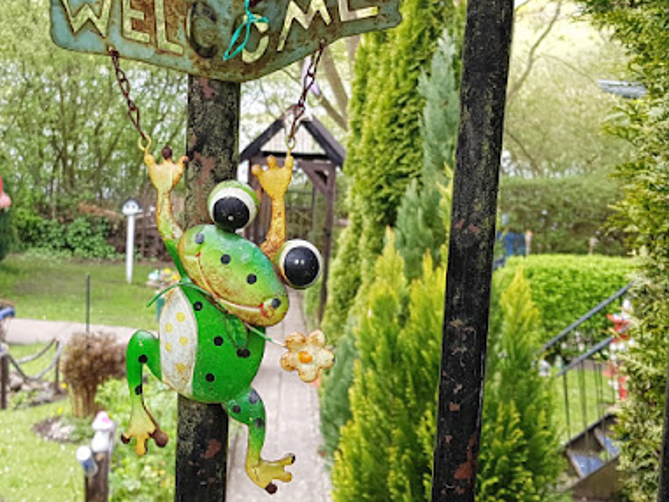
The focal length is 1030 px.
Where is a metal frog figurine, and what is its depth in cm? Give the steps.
Pixel: (223, 309)
Endpoints: (234, 183), (248, 474)
Span in pixels = sqrt((248 - 234)^2 + (474 - 183)^2) = 291 px
True span: about 20.9 cm
Depth = focal length * true span / span in pixels = 1030 * 20.9 / 291 = 74.0 cm
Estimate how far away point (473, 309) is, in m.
0.684
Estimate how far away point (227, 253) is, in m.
0.725
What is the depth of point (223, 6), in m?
0.681
